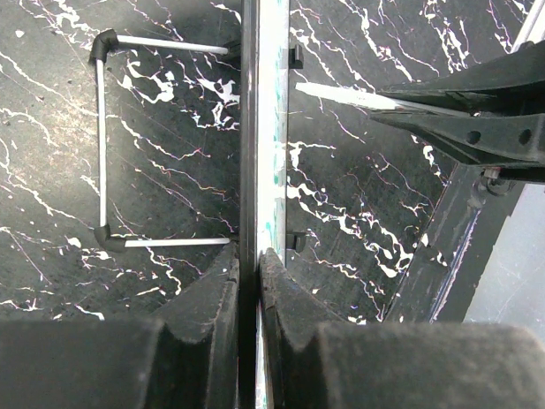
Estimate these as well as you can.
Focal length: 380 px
Can you tell how far the spot at pixel <415, 109> is from the camera? Answer in cm. Round it. -> 26 centimetres
Length of the straight line joining the spot at pixel <415, 109> and the spot at pixel <414, 276>? Answer in cm. Round it. -> 24 centimetres
What's farther from the viewpoint: the spot at pixel <87, 106> or the spot at pixel <414, 276>? -> the spot at pixel <414, 276>
Which is farther from the spot the photo was taken from, the spot at pixel <481, 17> or the spot at pixel <297, 11>? -> the spot at pixel <481, 17>
Guess how far the spot at pixel <479, 126> is from the lens. Answer in cm. Round it. -> 22 centimetres
Range to the spot at pixel <67, 246>? Answer in cm. Round it. -> 26 centimetres
